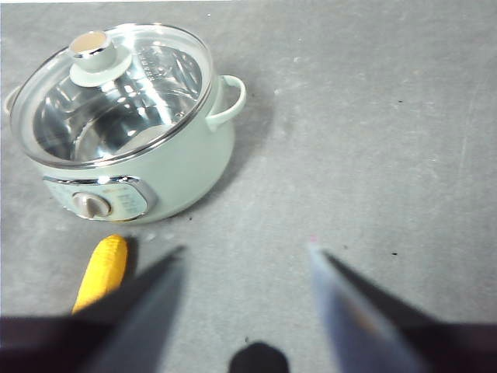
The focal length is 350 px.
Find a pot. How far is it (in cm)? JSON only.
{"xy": [128, 125], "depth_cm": 49.2}
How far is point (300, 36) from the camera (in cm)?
63.5
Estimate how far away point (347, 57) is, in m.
0.58
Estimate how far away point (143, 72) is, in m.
0.46
